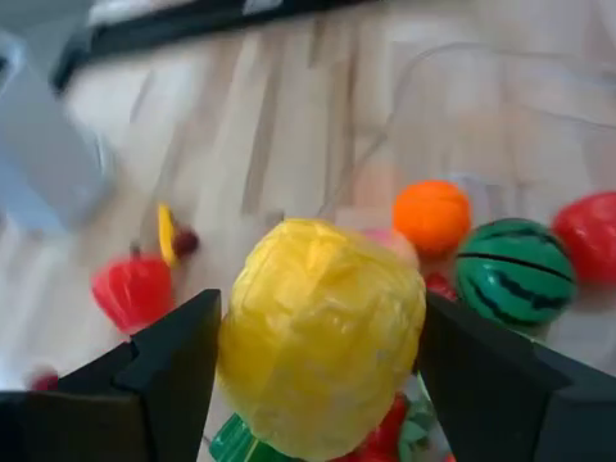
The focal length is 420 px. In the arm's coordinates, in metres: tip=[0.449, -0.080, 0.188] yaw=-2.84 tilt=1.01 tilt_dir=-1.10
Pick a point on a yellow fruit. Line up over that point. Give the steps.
Yellow fruit: pixel (322, 322)
Spot straight below the gripper: (315, 307)
Gap right in the picture ≈ 0.005 m
Gap up in the picture ≈ -0.015 m
Picture right, in the arm's axes = (cos(yaw), sin(yaw)) = (cos(-2.84), sin(-2.84)) = (-0.955, -0.297)
Picture up, in the arm's axes = (-sin(yaw), cos(yaw)) = (0.297, -0.955)
Move = gap right * picture right + gap up * picture up = 0.005 * (-0.955, -0.297) + (-0.015) * (0.297, -0.955) = (-0.009, 0.013) m
Goal = tip + move = (0.449, -0.080) + (-0.009, 0.013) = (0.440, -0.067) m
Length of the move = sqrt((-0.009)^2 + 0.013^2) = 0.016 m
Already lined up (within 0.02 m)? 0.016 < 0.02, so yes
